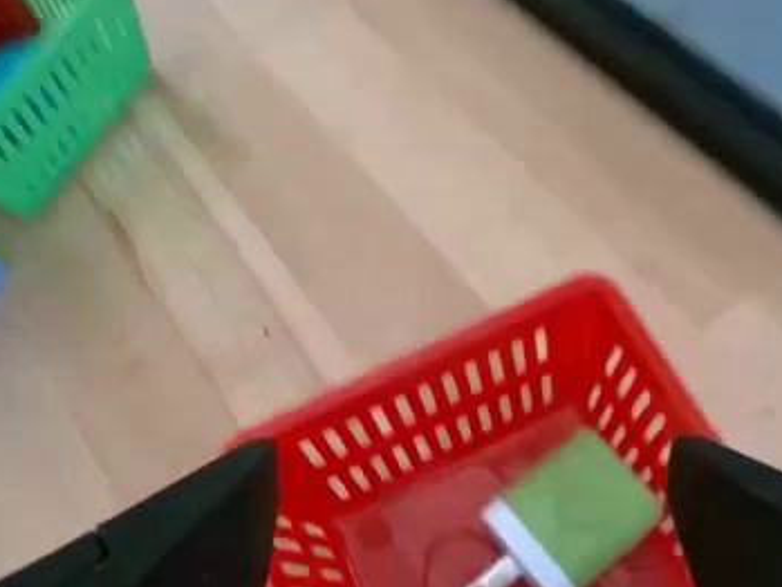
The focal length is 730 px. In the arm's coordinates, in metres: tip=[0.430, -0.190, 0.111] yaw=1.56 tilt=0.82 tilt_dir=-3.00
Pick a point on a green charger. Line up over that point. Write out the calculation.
Green charger: pixel (574, 518)
Spot straight below the gripper: (512, 573)
Error right in the picture ≈ 0.017 m
Error up in the picture ≈ 0.012 m
Picture right, in the arm's axes = (cos(yaw), sin(yaw)) = (cos(1.56), sin(1.56)) = (0.011, 1.000)
Picture up, in the arm's axes = (-sin(yaw), cos(yaw)) = (-1.000, 0.011)
Move = error right × picture right + error up × picture up = 0.017 × (0.011, 1.000) + 0.012 × (-1.000, 0.011) = (-0.012, 0.017) m
Goal = tip + move = (0.430, -0.190) + (-0.012, 0.017) = (0.418, -0.173) m
Length of the move = √((-0.012)² + 0.017²) = 0.021 m
Lined up already (within 0.02 m)? 0.021 ≥ 0.02, so no
